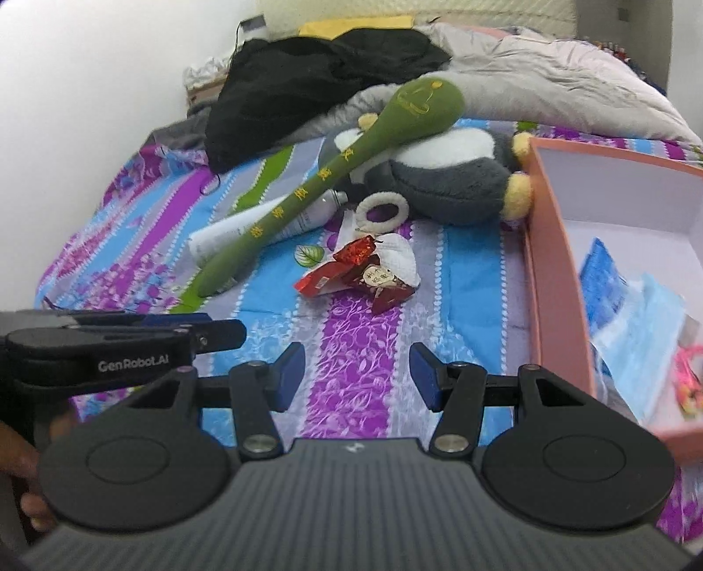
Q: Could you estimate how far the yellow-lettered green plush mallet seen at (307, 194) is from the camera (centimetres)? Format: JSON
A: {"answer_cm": 39.4}
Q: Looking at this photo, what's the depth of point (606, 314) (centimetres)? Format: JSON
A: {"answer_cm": 22.8}
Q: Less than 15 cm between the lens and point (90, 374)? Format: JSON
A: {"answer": true}
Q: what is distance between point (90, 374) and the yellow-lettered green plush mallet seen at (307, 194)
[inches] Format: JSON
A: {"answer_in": 13.3}
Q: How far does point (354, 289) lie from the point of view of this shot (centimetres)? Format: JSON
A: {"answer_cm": 36.5}
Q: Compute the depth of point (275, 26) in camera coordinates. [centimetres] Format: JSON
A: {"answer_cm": 150.5}
